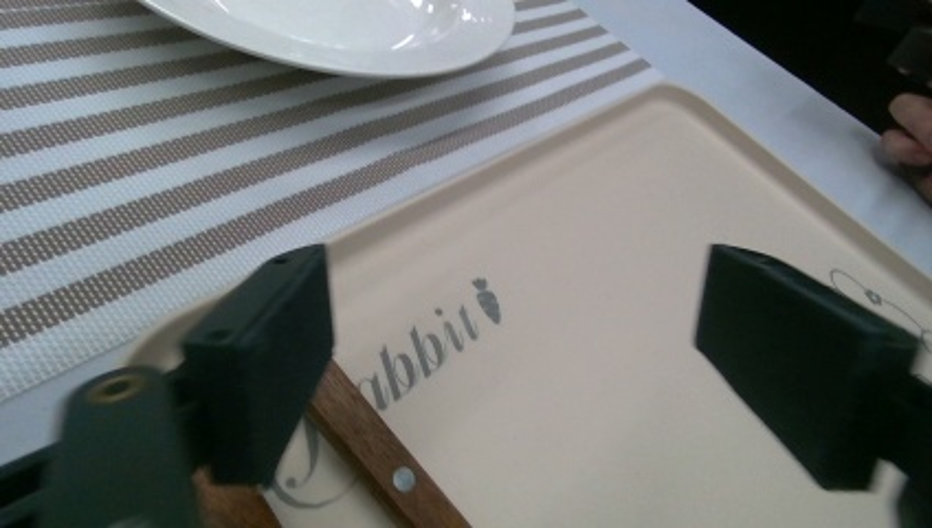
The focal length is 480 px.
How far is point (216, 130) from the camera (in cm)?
19.6
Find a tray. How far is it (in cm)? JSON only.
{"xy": [515, 287], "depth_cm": 19.7}
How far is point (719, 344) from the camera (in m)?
0.10
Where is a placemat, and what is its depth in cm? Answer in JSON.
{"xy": [196, 157], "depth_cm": 18.5}
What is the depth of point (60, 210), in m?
0.15
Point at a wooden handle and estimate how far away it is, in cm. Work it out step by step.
Location: (363, 441)
Opposite edges: (360, 476), (401, 442)
Size in the image = √((401 − 360)² + (476 − 442)²) = 53 px
Real size ≈ 1.4 cm
Distance from the camera = focal length × real size / size in the image = 480 × 1.4 / 53 = 12.7 cm
